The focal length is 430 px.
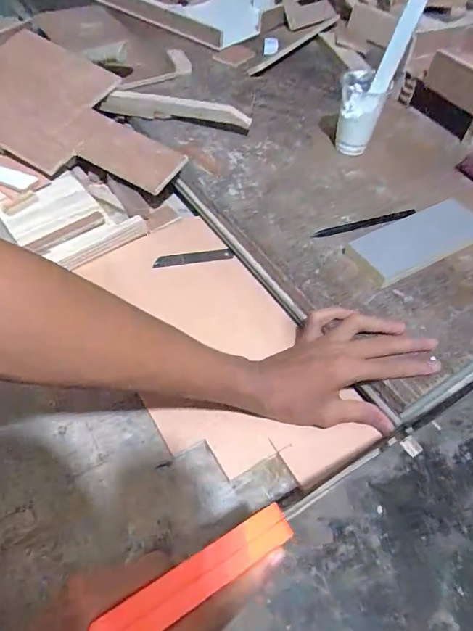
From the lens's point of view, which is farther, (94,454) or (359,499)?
(359,499)

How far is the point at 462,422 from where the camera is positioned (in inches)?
51.27

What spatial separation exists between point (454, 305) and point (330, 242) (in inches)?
5.86

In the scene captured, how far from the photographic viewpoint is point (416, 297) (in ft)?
1.480

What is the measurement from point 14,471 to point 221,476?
187 millimetres

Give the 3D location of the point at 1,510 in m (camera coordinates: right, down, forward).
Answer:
(-0.200, 0.166, 0.362)

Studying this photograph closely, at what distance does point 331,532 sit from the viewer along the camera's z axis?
3.628ft

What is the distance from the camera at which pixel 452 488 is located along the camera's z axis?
3.936ft

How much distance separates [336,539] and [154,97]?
1.085 m

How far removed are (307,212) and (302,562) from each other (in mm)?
918

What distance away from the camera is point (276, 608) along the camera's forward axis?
3.305ft

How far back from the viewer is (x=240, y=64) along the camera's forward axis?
770 mm

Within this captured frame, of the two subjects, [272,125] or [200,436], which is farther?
[272,125]

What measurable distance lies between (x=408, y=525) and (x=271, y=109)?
3.523 ft

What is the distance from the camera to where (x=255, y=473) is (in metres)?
0.385

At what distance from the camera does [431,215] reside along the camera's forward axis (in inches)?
20.06

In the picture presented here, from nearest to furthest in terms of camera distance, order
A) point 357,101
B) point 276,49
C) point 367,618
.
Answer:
point 357,101 < point 276,49 < point 367,618

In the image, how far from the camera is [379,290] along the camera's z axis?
0.457 metres

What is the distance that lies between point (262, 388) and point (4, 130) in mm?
661

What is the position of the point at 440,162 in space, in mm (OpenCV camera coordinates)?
(274, -205, 571)

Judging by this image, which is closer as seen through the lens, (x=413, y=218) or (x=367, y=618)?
(x=413, y=218)

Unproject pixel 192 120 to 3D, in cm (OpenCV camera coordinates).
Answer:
(-6.5, -28.9, 63.3)

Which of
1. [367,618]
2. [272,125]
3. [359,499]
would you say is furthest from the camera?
[359,499]
